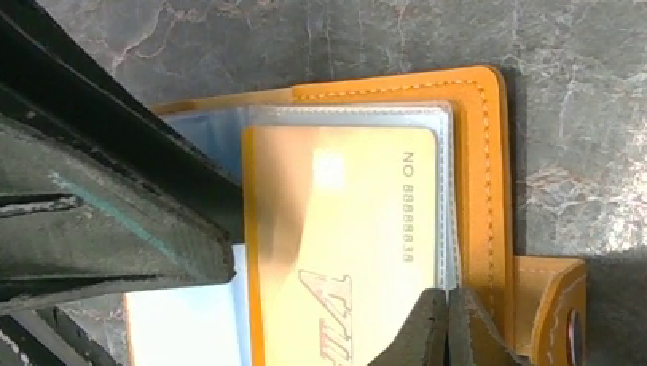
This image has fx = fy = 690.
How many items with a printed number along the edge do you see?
Just one
Tell me how far it is between the spot at (547, 309) and the spot at (617, 295). Answer in centimetres.
~1.7 cm
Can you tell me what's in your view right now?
A gold-coloured card with red-outlined lettering lies on an open orange stitched holder with a clear plastic sleeve, on a grey marbled surface, with dark gripper parts in front.
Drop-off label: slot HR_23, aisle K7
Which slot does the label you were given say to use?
The label says to use slot HR_23.
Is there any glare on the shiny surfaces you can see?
Yes, a bright reflected spot
